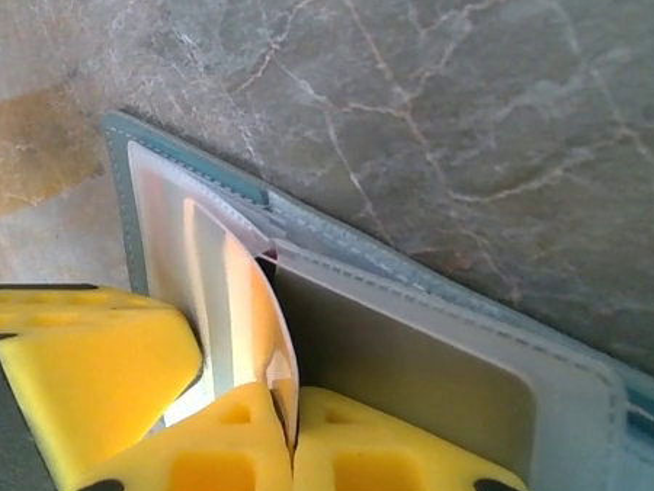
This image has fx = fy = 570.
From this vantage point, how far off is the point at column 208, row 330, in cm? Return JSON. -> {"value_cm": 12.4}
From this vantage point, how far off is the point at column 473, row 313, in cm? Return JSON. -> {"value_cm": 7.4}
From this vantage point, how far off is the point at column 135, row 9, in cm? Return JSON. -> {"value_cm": 10.4}
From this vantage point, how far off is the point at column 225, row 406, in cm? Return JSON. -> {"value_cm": 8.4}
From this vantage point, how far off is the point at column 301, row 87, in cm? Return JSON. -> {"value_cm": 8.1}
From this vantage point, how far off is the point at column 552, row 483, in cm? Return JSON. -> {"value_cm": 7.2}
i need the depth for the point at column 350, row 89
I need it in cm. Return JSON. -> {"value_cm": 7.5}
